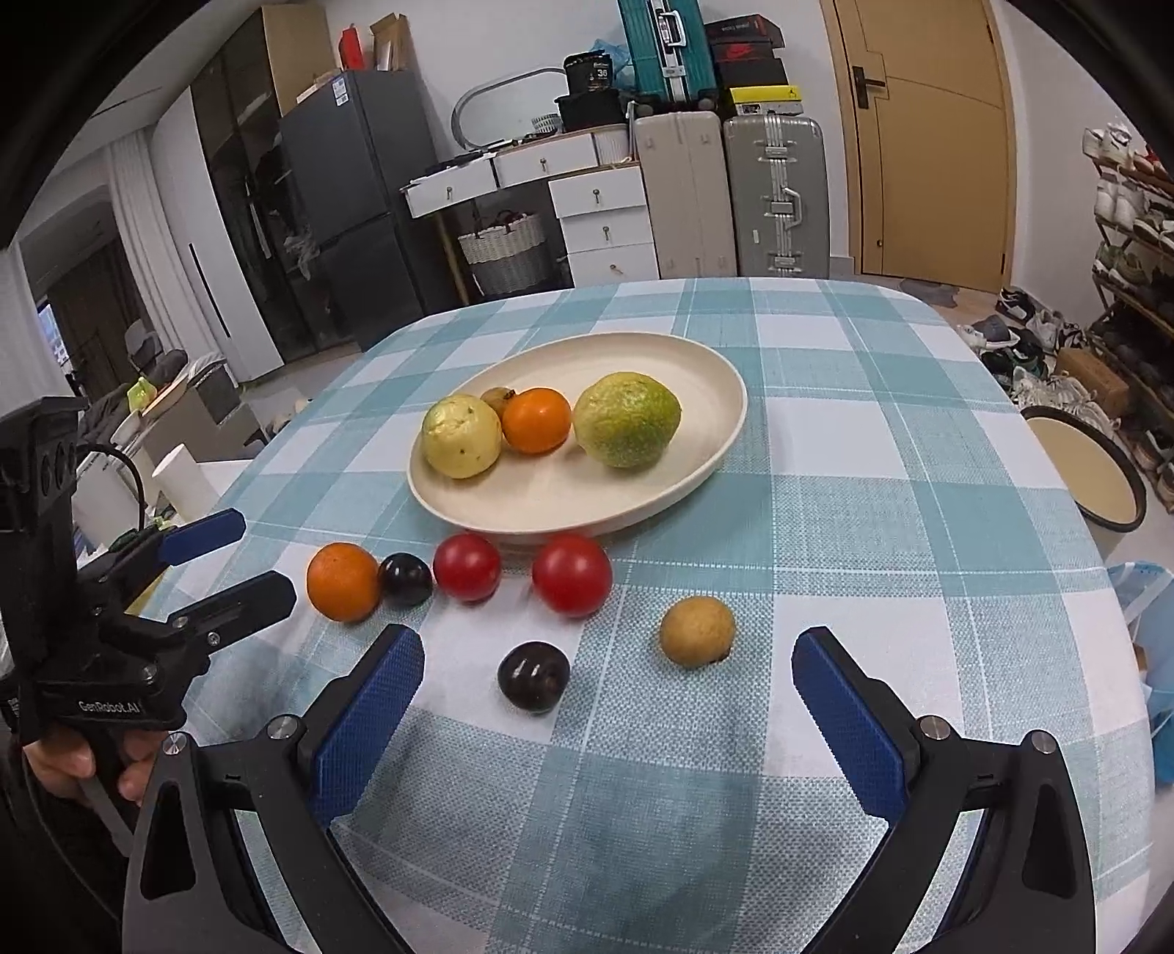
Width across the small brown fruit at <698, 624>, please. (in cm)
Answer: 2.6 cm
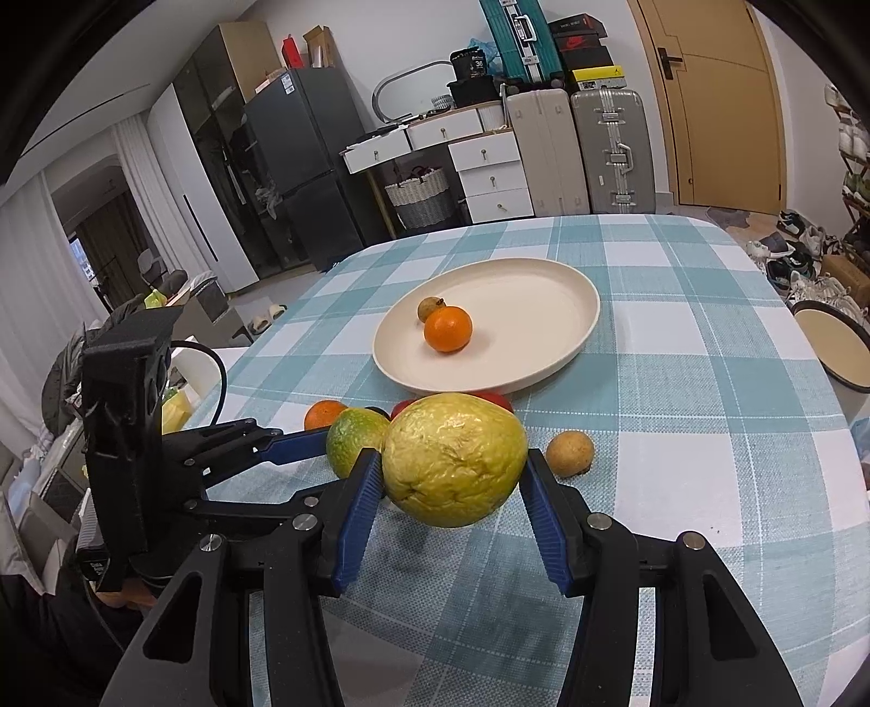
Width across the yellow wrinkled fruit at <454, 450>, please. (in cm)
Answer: 4.3 cm
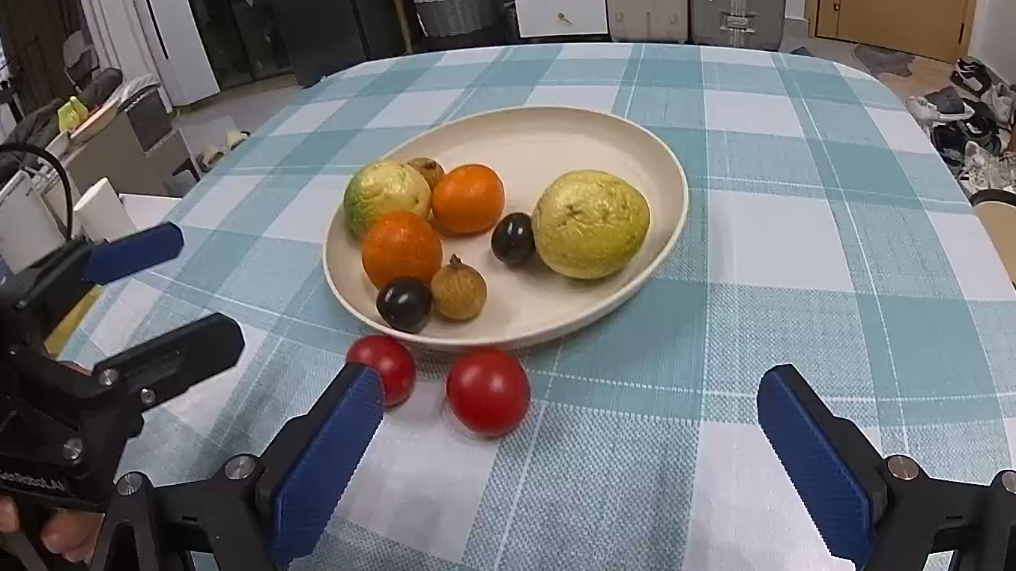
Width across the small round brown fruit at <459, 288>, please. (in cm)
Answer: 2.5 cm
